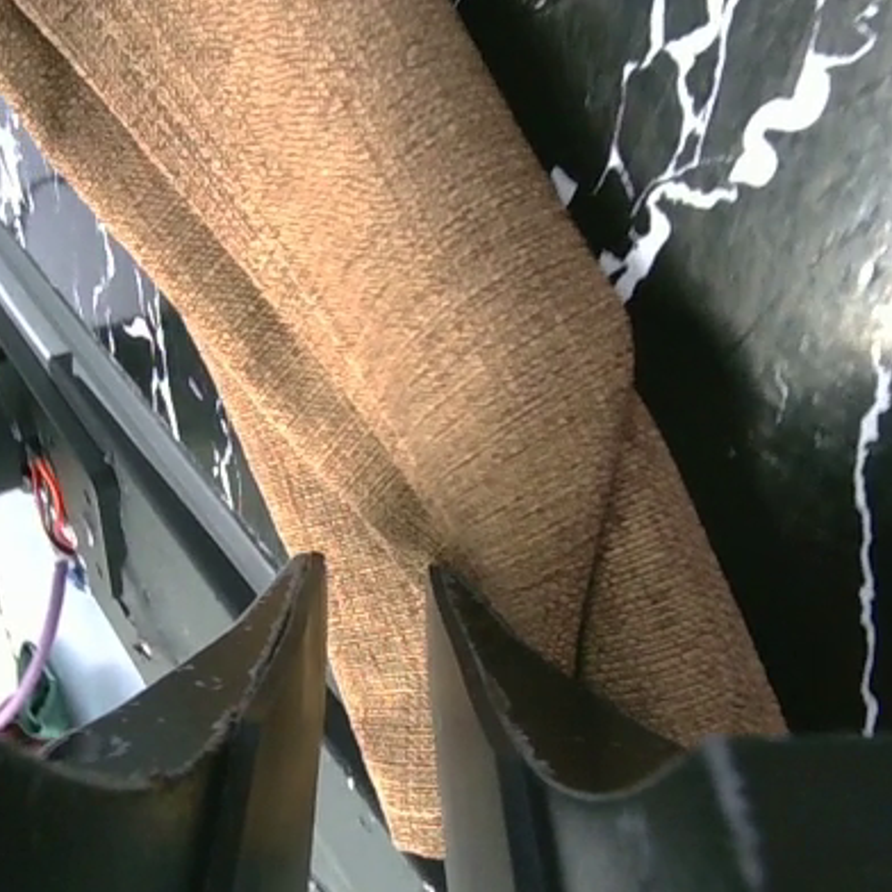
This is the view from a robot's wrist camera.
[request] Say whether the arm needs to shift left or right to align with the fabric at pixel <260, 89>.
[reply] left
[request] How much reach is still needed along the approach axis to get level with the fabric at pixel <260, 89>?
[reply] About 3.4 centimeters along the axis.
